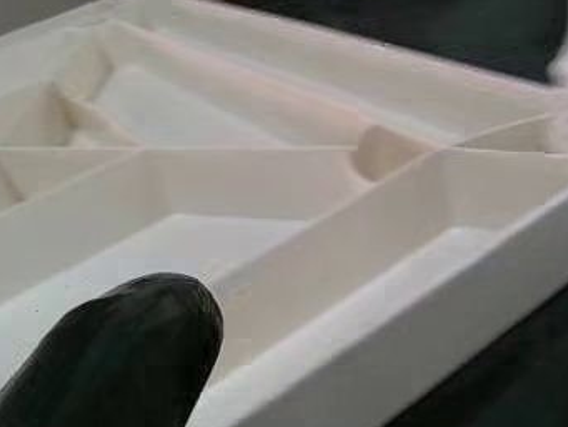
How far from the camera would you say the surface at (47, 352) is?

75 mm.

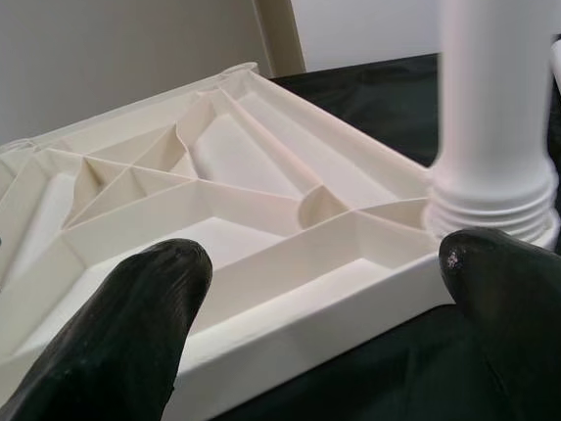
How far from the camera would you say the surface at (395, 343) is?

158 mm.

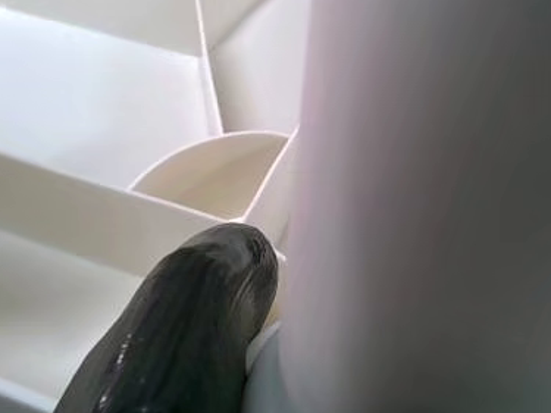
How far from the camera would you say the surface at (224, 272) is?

72 mm.

